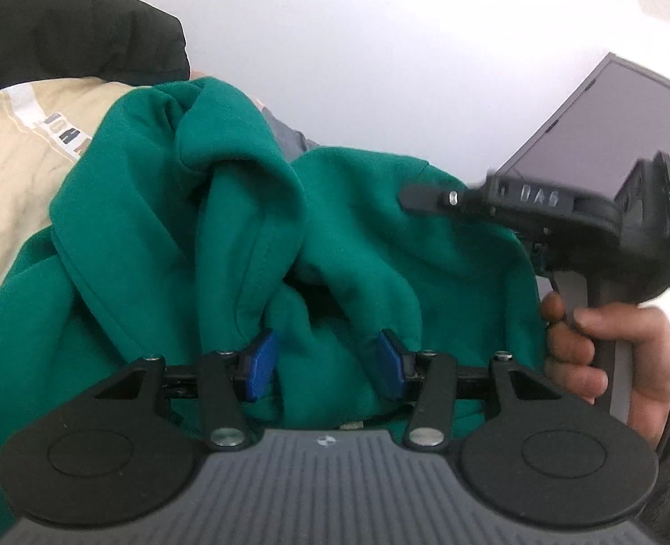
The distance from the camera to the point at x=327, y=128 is 147 centimeters.
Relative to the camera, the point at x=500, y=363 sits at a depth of 10 centimeters.
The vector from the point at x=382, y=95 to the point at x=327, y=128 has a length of 30 centimeters.
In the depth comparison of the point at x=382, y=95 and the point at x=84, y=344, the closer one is the point at x=84, y=344.
